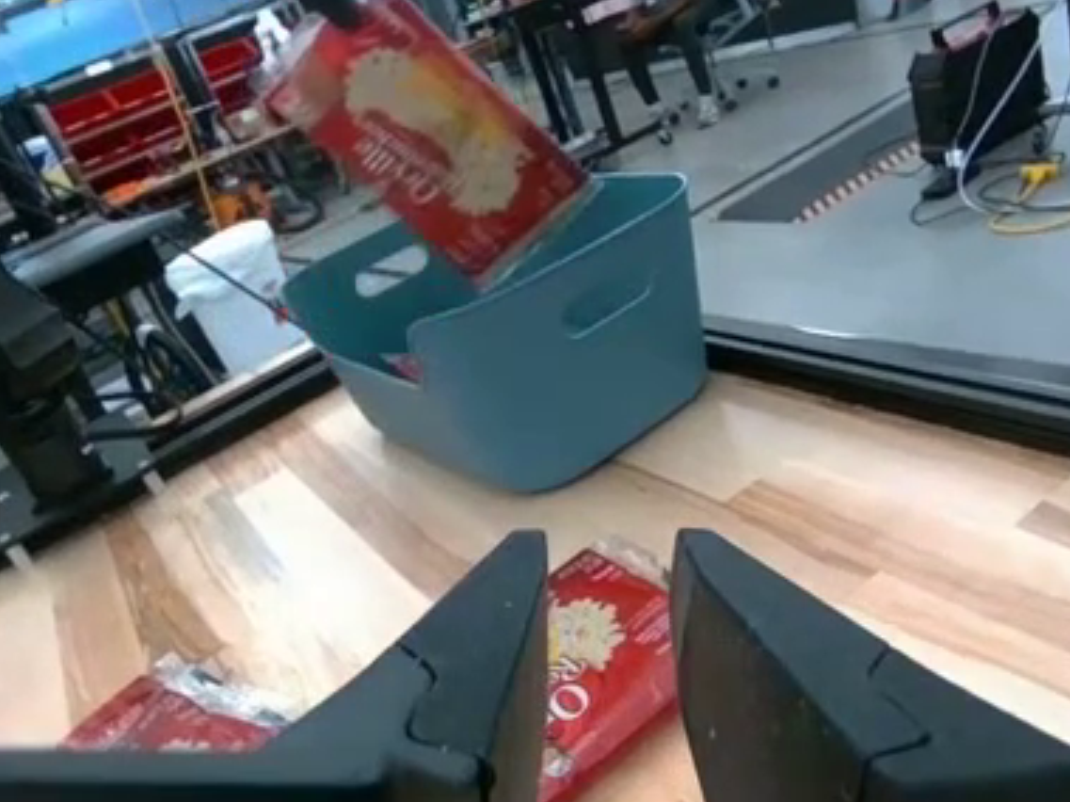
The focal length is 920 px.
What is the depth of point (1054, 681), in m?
0.277
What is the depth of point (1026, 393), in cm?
40.1
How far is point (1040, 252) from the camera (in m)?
2.225
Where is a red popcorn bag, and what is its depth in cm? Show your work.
Pixel: (391, 100)
Opposite edges: (308, 25), (537, 239)
Size in the image = sqrt((537 - 308)**2 + (239 - 25)**2) = 313 px
Physical size ~ 16.3 cm
Depth = focal length * physical size / size in the image = 920 * 16.3 / 313 = 47.9 cm
